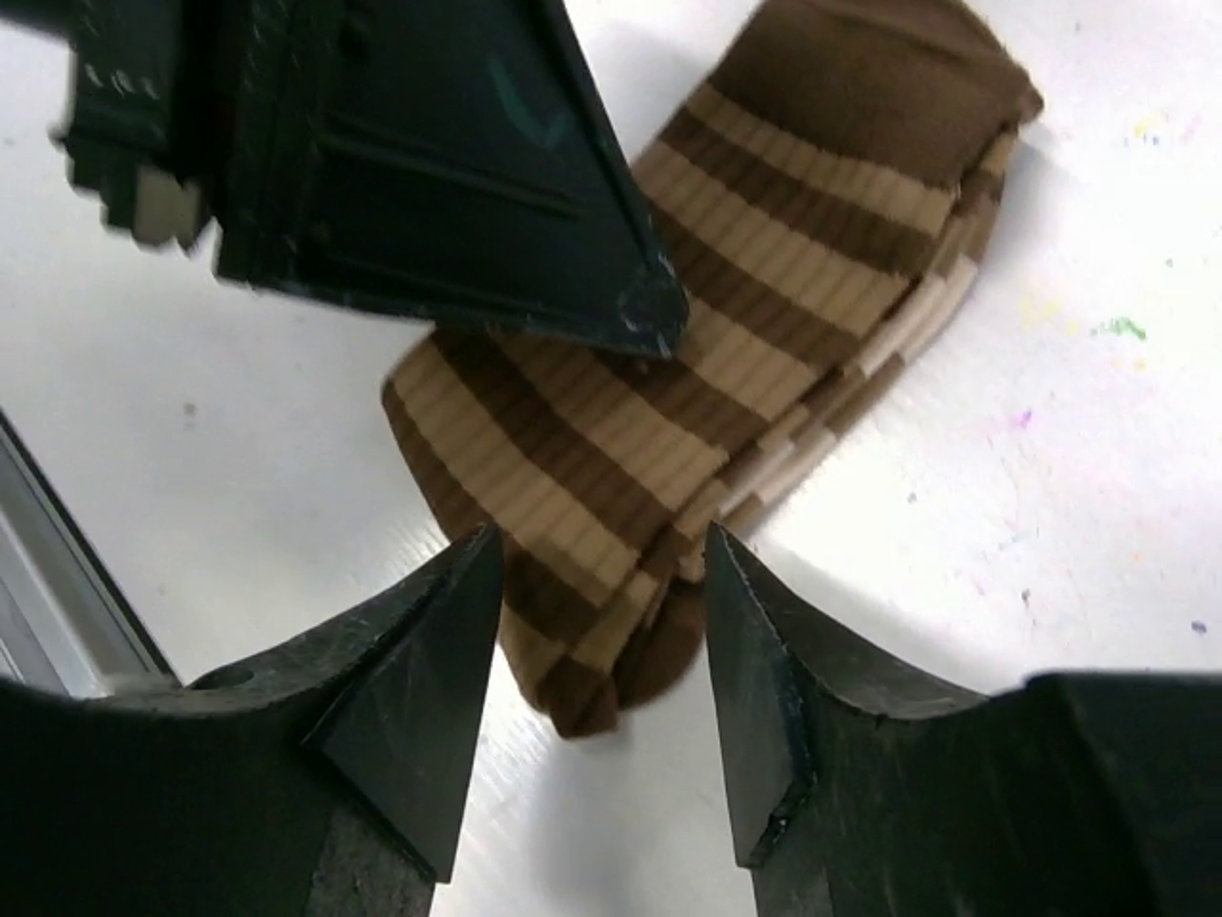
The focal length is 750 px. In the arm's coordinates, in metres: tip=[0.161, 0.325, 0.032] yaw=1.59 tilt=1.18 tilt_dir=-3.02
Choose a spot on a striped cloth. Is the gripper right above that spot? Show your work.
Striped cloth: at (821, 186)
Spot straight below the gripper: (608, 552)
Gap right in the picture ≈ 0.049 m
Gap up in the picture ≈ 0.080 m
Picture right, in the arm's axes = (cos(yaw), sin(yaw)) = (cos(1.59), sin(1.59)) = (-0.019, 1.000)
Picture up, in the arm's axes = (-sin(yaw), cos(yaw)) = (-1.000, -0.019)
Move = gap right × picture right + gap up × picture up = 0.049 × (-0.019, 1.000) + 0.080 × (-1.000, -0.019) = (-0.081, 0.047) m
Target = tip + move = (0.161, 0.325) + (-0.081, 0.047) = (0.080, 0.372) m
Length of the move = √((-0.081)² + 0.047²) = 0.094 m
Lined up (within 0.02 m)? 0.094 ≥ 0.02, so no
